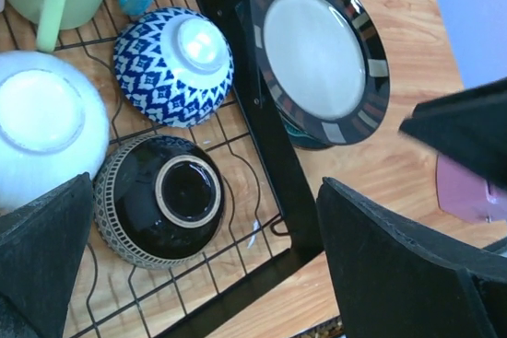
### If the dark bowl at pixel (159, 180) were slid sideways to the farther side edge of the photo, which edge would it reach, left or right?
Right.

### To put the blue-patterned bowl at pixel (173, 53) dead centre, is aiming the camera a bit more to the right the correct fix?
No.

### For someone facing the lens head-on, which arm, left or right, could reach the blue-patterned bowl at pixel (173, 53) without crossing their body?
Right.

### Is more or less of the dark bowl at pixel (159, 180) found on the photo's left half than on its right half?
More.

